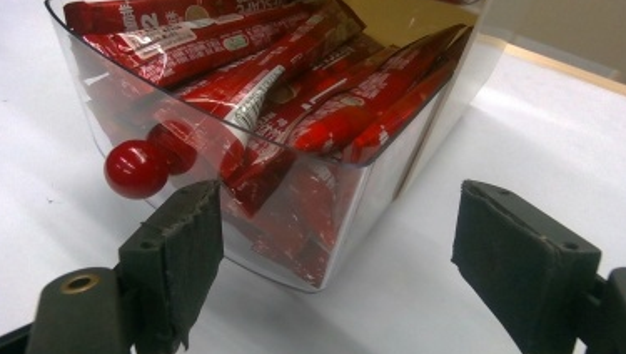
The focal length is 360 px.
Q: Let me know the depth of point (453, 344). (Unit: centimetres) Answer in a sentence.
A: Point (453, 344) is at a depth of 14.0 centimetres.
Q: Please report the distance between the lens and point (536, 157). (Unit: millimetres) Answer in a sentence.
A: The estimated depth of point (536, 157) from the camera is 237 millimetres.
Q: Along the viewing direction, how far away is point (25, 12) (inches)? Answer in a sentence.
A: From the lens, point (25, 12) is about 11.0 inches away.
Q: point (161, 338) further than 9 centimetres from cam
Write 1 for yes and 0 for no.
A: 0
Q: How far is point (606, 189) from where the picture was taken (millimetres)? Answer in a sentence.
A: The distance between the lens and point (606, 189) is 224 millimetres.
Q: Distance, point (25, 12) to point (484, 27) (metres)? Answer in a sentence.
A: The actual distance between point (25, 12) and point (484, 27) is close to 0.335 metres.
